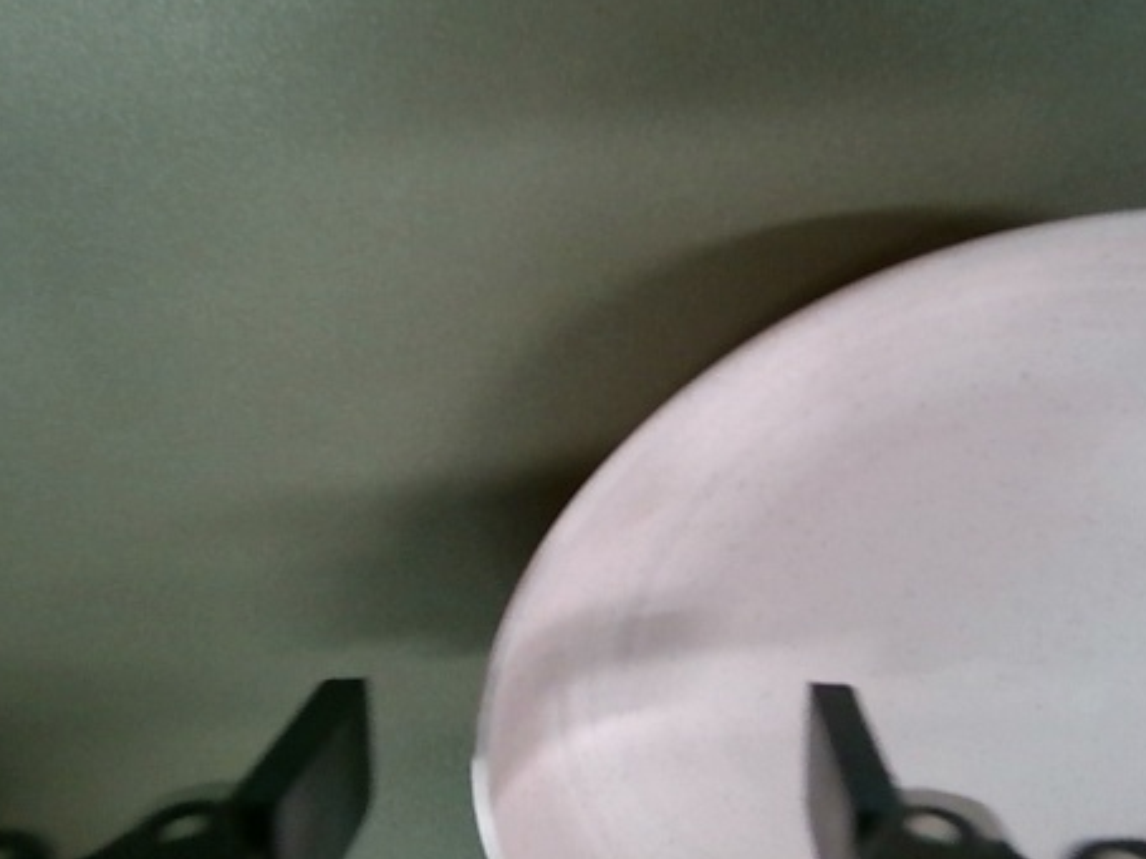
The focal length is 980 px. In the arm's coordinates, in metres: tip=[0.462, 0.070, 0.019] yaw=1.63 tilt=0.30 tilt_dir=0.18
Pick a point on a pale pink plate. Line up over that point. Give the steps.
Pale pink plate: at (1018, 582)
Spot straight below the gripper: (586, 709)
Offset right in the image: about 0.079 m
Offset up in the image: about 0.018 m
Image right, in the arm's axes = (cos(yaw), sin(yaw)) = (cos(1.63), sin(1.63)) = (-0.059, 0.998)
Image up, in the arm's axes = (-sin(yaw), cos(yaw)) = (-0.998, -0.059)
Move = offset right * image right + offset up * image up = 0.079 * (-0.059, 0.998) + 0.018 * (-0.998, -0.059) = (-0.023, 0.078) m
Target = tip + move = (0.462, 0.070) + (-0.023, 0.078) = (0.439, 0.148) m
Distance to move = sqrt((-0.023)^2 + 0.078^2) = 0.081 m
Already lined up (within 0.02 m)? 0.081 >= 0.02, so no
